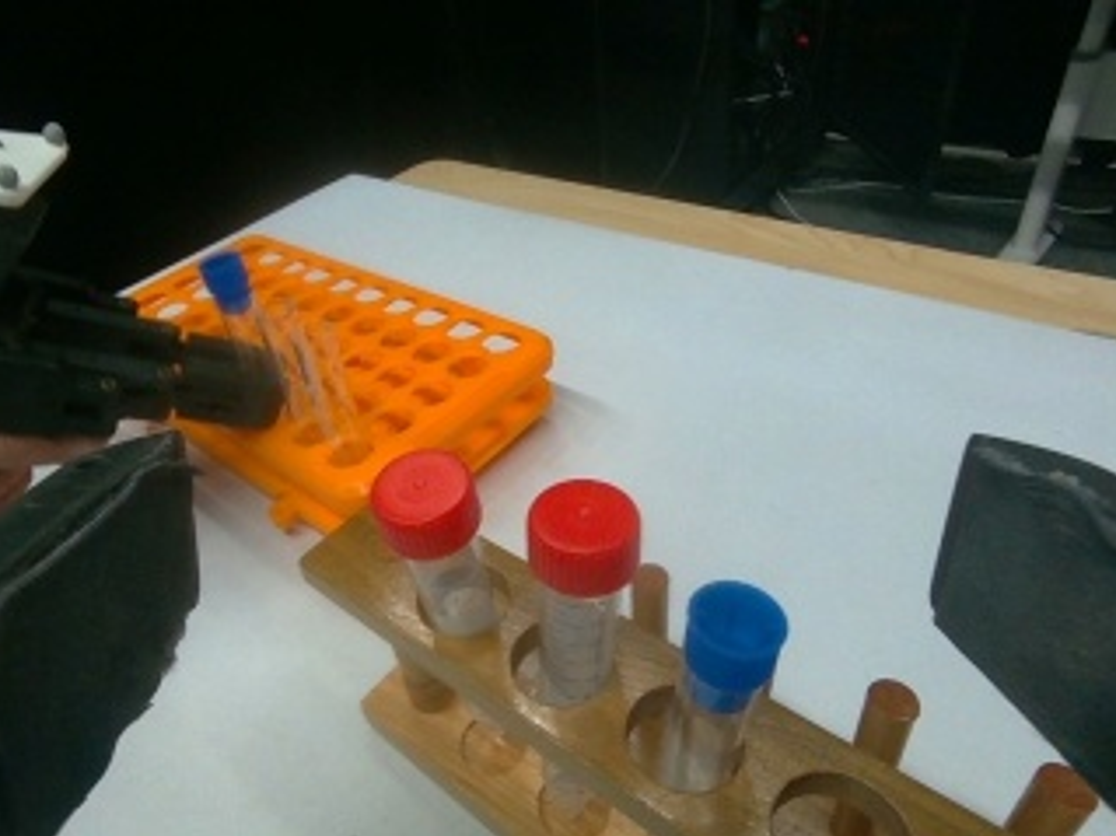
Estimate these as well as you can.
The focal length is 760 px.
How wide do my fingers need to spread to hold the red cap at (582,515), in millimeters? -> 19 millimeters
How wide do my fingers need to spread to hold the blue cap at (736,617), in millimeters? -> 14 millimeters
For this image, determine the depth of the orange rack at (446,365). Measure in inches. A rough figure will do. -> 13 inches
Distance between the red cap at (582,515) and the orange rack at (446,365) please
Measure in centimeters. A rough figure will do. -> 20 centimeters
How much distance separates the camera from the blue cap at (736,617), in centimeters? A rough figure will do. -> 13 centimeters
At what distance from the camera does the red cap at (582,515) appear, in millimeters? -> 137 millimeters
